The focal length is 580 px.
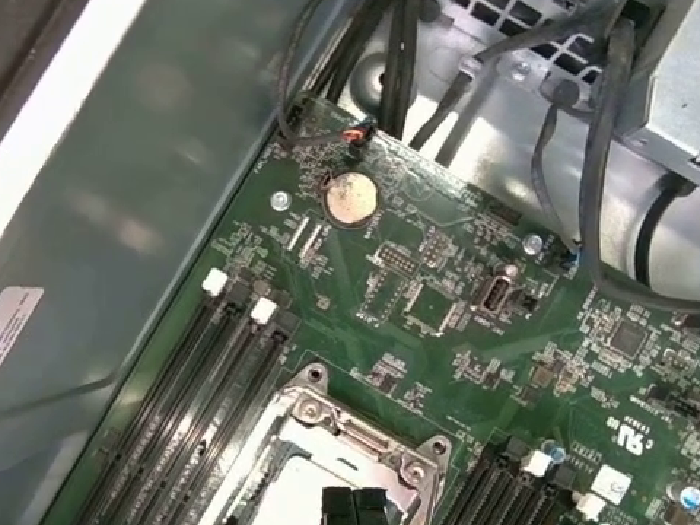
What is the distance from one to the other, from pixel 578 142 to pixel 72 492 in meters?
0.250

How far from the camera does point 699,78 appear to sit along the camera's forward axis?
0.510 ft

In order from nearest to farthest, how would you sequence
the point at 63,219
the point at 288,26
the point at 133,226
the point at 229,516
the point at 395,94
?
the point at 63,219 < the point at 133,226 < the point at 288,26 < the point at 229,516 < the point at 395,94

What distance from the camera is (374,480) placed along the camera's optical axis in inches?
8.48

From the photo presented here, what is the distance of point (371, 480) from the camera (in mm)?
215

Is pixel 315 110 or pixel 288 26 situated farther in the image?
pixel 315 110

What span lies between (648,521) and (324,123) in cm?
20.2

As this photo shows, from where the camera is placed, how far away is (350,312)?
0.227 metres

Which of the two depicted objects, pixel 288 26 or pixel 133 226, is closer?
pixel 133 226

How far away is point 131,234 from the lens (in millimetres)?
154

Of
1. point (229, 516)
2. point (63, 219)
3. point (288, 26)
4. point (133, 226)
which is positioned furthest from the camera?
point (229, 516)

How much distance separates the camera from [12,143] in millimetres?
77

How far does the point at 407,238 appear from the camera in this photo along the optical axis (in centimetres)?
23.1

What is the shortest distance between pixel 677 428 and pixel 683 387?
1.6cm

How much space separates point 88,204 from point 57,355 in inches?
2.00

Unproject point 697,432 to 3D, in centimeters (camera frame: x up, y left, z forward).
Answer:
(-6.7, -13.7, 23.1)

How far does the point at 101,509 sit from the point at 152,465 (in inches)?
1.03

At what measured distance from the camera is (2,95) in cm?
7.8

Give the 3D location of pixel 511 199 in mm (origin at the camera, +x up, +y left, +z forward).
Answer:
(26, -67, 248)

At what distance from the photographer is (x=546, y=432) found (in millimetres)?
228

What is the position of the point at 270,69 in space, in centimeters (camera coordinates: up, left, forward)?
(6.4, 2.7, 19.4)

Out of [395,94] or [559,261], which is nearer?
[559,261]

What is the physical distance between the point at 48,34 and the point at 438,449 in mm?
196
